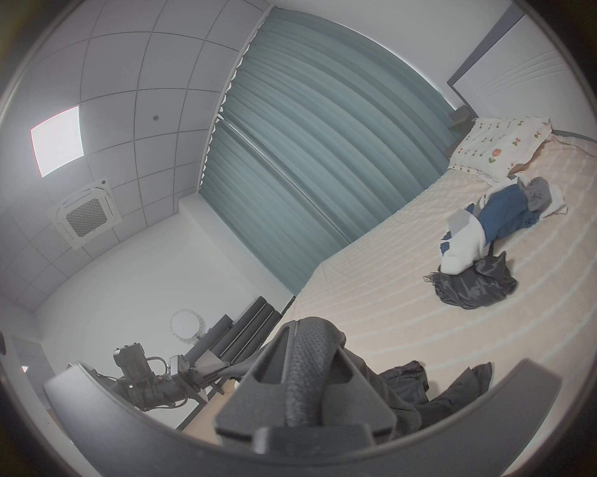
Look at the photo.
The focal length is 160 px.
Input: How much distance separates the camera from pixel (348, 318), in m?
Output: 0.643 m.
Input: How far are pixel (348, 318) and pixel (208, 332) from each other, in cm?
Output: 223.0 cm.
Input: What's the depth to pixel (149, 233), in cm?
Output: 232.7 cm.
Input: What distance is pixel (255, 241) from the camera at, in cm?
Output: 276.6 cm.
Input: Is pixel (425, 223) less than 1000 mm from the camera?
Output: Yes.
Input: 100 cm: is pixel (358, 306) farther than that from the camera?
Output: No.
